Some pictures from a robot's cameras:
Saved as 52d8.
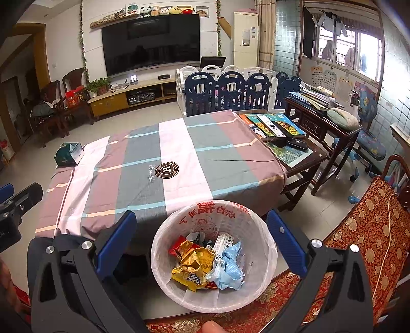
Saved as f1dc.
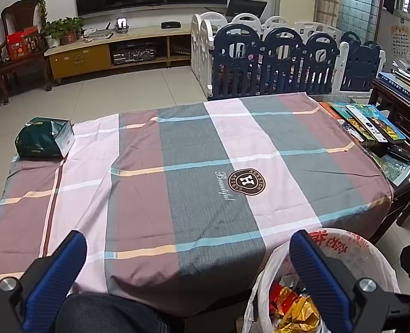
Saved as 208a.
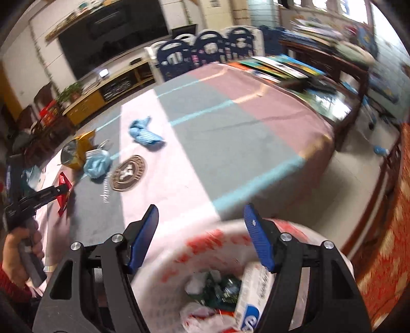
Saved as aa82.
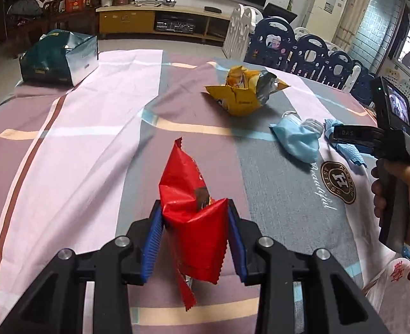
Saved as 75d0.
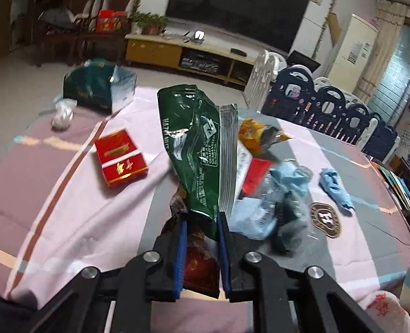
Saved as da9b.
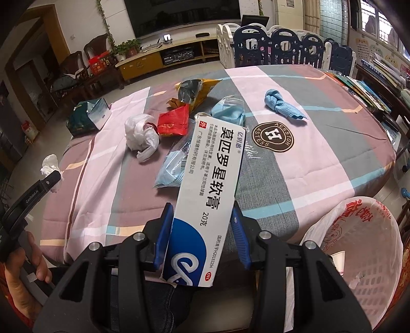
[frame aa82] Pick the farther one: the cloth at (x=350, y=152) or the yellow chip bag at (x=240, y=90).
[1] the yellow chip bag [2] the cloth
2
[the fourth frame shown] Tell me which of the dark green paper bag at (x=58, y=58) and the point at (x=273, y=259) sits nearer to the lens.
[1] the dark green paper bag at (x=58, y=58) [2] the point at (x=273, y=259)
2
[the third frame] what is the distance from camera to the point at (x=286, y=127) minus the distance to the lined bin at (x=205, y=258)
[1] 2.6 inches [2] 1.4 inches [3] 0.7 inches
1
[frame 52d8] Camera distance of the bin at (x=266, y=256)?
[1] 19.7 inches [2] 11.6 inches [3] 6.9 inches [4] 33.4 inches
2
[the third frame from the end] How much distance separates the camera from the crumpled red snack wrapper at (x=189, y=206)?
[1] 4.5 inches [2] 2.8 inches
1
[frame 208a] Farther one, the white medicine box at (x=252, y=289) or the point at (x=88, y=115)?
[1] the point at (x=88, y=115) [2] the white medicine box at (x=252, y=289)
1
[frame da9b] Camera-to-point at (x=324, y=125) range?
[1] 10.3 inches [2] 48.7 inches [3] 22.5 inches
1
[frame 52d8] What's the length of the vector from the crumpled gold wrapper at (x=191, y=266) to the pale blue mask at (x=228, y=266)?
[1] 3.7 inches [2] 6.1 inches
1
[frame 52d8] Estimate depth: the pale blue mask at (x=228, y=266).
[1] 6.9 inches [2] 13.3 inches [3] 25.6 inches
2
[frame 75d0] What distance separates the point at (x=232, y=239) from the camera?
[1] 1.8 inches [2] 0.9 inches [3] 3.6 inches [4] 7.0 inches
3
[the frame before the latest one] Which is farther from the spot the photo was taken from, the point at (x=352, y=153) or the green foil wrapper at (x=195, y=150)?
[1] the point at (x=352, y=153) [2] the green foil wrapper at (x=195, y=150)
1
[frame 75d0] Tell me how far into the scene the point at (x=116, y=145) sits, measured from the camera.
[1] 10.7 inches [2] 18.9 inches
1
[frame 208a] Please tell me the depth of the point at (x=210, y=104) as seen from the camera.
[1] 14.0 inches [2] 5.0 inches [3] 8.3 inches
1
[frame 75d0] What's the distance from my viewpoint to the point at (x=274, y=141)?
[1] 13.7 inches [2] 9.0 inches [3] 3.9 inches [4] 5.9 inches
1
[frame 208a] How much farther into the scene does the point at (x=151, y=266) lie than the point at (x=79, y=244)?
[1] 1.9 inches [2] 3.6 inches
2
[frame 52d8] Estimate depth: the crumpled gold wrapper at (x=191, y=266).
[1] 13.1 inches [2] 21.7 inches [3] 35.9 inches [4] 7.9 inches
1
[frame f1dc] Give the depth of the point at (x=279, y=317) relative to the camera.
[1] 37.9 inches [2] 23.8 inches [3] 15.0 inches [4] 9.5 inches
3
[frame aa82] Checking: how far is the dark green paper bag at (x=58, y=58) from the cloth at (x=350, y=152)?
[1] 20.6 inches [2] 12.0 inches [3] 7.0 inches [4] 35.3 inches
1
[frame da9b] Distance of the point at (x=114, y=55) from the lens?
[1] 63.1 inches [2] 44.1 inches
1
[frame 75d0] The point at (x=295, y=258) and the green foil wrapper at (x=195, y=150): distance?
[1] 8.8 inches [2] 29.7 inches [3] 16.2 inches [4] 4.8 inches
1
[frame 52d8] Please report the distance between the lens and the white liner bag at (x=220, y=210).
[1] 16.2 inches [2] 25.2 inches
1
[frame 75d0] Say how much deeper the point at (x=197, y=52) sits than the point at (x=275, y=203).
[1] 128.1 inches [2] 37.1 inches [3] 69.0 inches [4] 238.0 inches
3
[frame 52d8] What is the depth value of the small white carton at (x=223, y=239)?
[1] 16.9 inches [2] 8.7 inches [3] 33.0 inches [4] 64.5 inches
1
